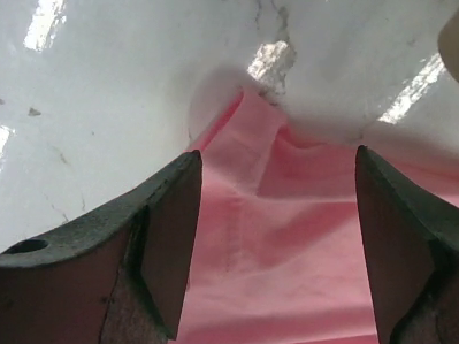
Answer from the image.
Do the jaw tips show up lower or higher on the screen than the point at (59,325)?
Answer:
The jaw tips are higher in the photo.
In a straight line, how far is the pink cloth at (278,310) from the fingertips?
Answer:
That's about 13.5 centimetres.
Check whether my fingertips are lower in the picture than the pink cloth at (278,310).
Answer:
No.
